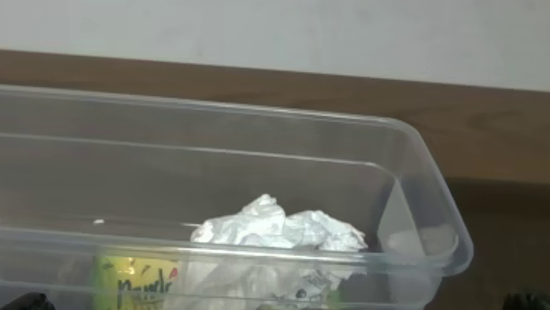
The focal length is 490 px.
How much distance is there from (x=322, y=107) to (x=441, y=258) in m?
0.340

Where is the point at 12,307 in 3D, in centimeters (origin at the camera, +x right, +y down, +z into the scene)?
(-4.6, 2.6, 8.5)

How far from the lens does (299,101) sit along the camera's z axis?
0.551 meters

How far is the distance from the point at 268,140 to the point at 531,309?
0.249 metres

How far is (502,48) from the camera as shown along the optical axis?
608 millimetres

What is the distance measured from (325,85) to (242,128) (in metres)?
0.292

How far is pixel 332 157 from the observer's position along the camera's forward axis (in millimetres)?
330

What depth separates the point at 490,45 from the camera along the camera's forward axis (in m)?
0.605

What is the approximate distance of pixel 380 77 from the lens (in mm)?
625

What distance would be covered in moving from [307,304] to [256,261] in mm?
40

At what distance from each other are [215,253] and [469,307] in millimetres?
195

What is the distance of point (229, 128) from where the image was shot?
32.0cm

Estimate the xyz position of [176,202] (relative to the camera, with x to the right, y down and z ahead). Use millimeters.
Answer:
(-70, 34, 352)

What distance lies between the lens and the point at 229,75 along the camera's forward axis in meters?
0.588

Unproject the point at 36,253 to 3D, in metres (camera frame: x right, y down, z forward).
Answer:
(-0.100, 0.041, 0.205)

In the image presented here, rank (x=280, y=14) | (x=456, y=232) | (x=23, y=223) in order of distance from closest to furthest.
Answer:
(x=456, y=232), (x=23, y=223), (x=280, y=14)

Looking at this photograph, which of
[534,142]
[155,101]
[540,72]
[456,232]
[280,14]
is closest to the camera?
[456,232]

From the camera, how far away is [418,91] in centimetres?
60.5

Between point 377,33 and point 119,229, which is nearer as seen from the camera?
point 119,229

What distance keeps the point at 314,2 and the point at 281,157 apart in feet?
1.004

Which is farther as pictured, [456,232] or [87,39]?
[87,39]

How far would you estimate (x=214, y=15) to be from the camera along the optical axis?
0.579 m

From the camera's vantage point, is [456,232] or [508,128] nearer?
[456,232]
